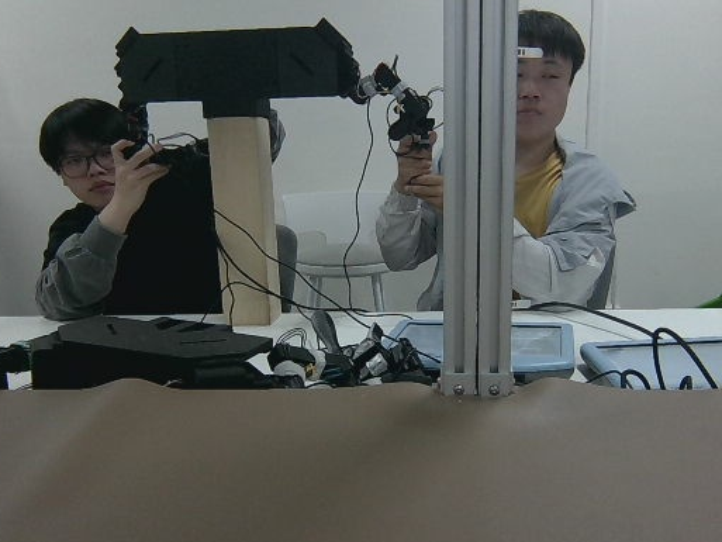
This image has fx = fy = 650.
Checking: how far is the spot at pixel [290, 78] from my camera right now?
Options: 495.2 centimetres | 60.9 centimetres | 122.4 centimetres | 246.2 centimetres
Answer: 122.4 centimetres
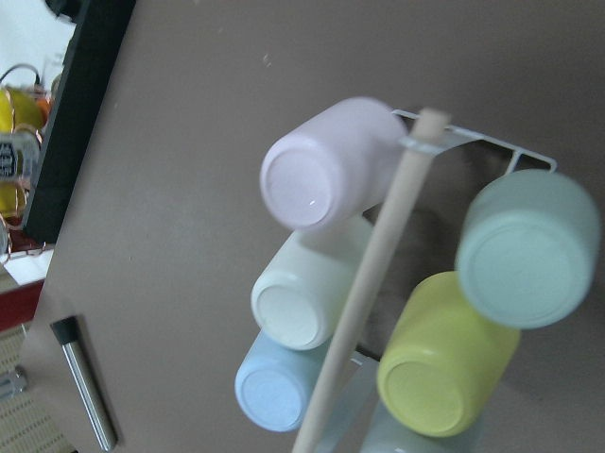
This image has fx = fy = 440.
Checking: how far is the spot at pixel [233, 337] from my camera right now?
Options: 95.5 centimetres | 49.9 centimetres | 26.0 centimetres
Answer: 49.9 centimetres
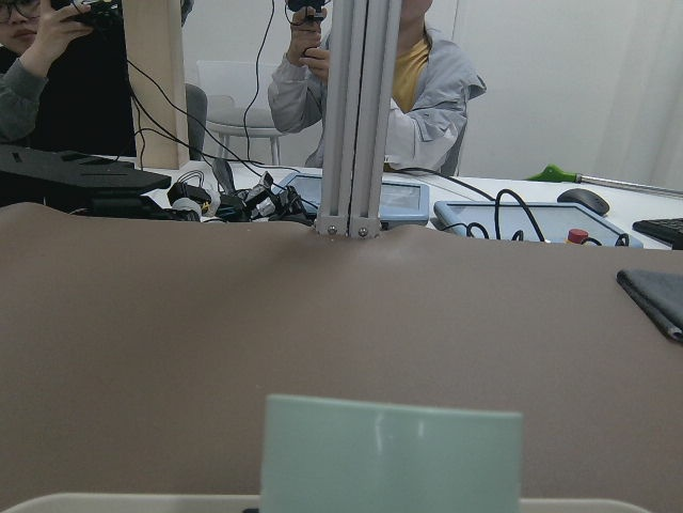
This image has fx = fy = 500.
Checking: how far is the spot at pixel [425, 57] from my camera right now?
Options: 137.8 centimetres | 215.5 centimetres
Answer: 137.8 centimetres
